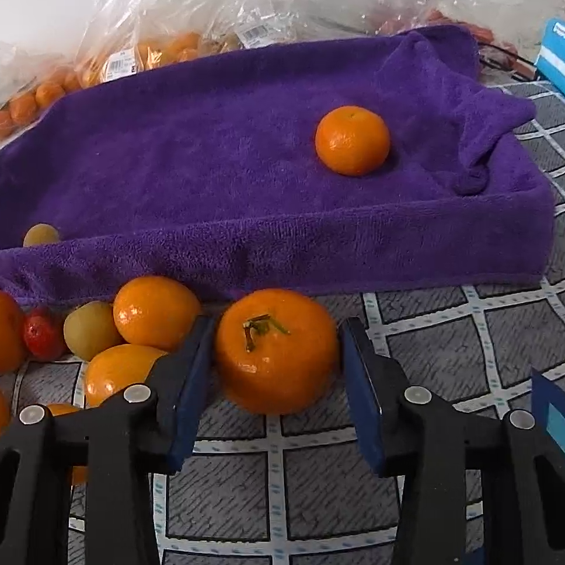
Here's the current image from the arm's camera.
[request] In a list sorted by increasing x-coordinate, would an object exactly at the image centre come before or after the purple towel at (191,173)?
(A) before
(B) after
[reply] (B) after
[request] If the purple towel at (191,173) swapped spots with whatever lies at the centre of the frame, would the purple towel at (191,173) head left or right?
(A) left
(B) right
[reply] (B) right
